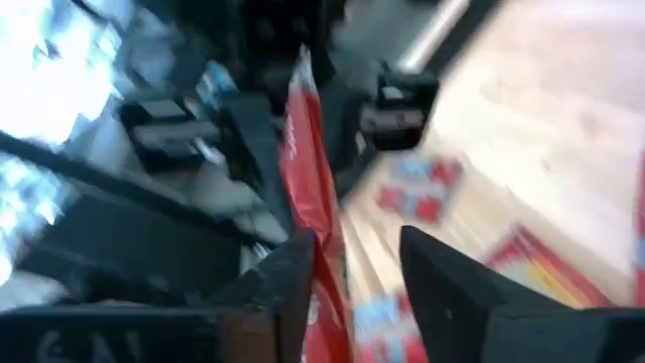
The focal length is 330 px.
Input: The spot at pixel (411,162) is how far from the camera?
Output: 0.588 m
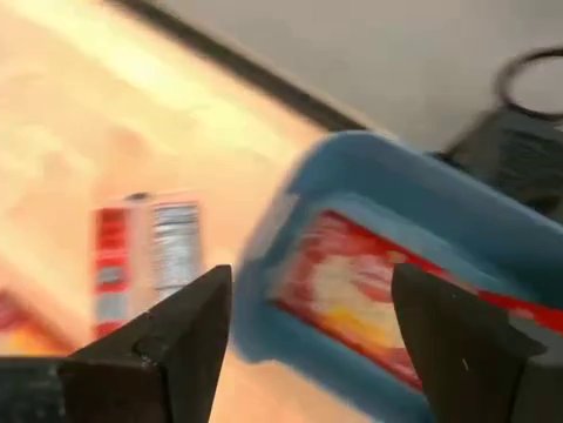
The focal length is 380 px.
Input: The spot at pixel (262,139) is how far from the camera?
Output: 0.395 m
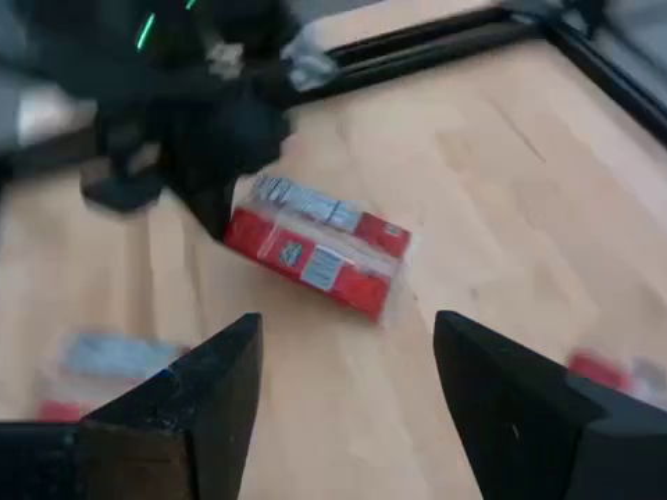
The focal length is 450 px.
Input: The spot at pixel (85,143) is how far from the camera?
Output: 0.546 m
